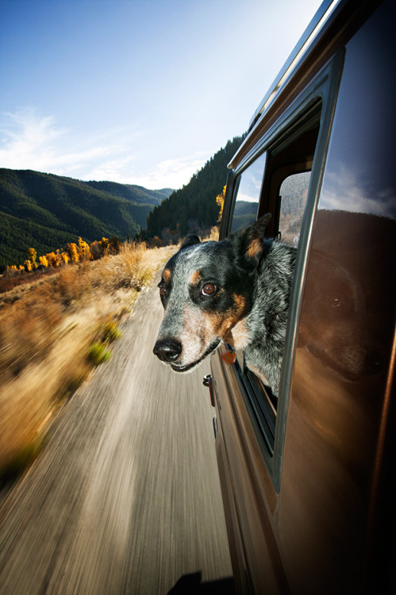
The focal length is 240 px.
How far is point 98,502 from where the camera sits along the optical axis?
198cm

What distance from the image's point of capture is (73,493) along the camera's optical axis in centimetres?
205

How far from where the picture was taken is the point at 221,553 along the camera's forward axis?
1.70 m

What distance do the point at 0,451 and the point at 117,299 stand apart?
5.36m

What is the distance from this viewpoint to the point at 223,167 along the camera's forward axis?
72000mm

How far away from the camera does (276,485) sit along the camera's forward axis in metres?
0.79

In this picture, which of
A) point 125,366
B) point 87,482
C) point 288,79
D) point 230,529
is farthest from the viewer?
point 125,366

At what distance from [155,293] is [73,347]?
388cm

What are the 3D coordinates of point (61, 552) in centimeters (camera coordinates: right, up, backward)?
(-96, -179, -169)

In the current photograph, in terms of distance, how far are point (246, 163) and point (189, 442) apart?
9.01 ft

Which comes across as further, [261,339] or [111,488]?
[111,488]

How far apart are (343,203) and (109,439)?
2928 millimetres

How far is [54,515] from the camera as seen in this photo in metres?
1.90

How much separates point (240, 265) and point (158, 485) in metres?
2.01

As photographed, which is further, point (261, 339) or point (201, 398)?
point (201, 398)

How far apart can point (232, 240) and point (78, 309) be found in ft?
18.4

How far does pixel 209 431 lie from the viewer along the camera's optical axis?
8.52ft

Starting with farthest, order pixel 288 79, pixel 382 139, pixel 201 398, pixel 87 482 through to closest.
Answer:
pixel 201 398 → pixel 87 482 → pixel 288 79 → pixel 382 139

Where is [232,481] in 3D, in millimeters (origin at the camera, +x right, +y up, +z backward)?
(196, -1033, -1352)

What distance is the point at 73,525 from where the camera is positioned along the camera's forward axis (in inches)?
72.3

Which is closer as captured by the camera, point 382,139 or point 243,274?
point 382,139

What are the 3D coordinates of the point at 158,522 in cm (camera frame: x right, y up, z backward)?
(-31, -173, -186)

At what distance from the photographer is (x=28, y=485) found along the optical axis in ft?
6.99
